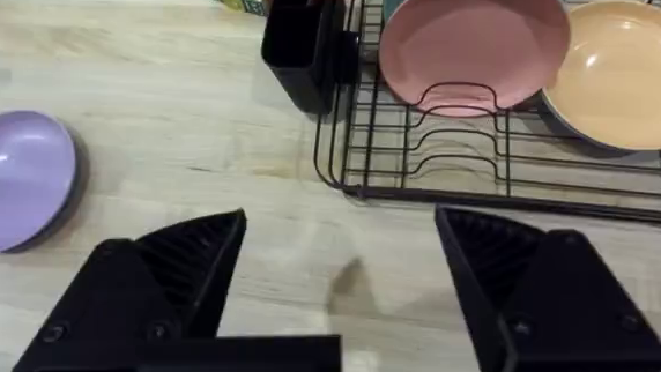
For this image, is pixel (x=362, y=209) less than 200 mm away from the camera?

No.

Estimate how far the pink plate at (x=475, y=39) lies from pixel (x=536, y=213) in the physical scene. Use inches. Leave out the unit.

7.5

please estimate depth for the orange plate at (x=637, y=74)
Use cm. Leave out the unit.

45.0

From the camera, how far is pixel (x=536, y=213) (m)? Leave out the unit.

0.444

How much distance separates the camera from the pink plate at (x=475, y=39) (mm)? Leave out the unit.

414

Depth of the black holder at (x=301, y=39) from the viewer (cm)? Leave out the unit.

45.1

